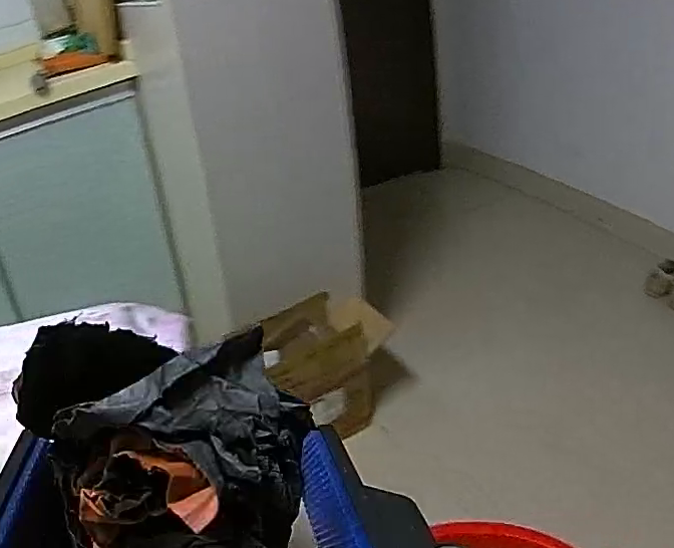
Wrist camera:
how far the spot at pixel <572, 307> from the spot at pixel <629, 385>
[feet] Answer in JSON. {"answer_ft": 1.1}
Please compute the straight-line distance between the spot at pixel <444, 469> and the spot at pixel <370, 93>. [feet] Answer in JSON. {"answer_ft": 4.9}
From the camera's point of view, is the spot at pixel <444, 469> or the spot at pixel <370, 93> farther away? Answer in JSON. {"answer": "spot at pixel <370, 93>"}
What's the depth of the spot at pixel <535, 237> in this frame? [feet] Answer in JSON. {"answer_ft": 6.5}
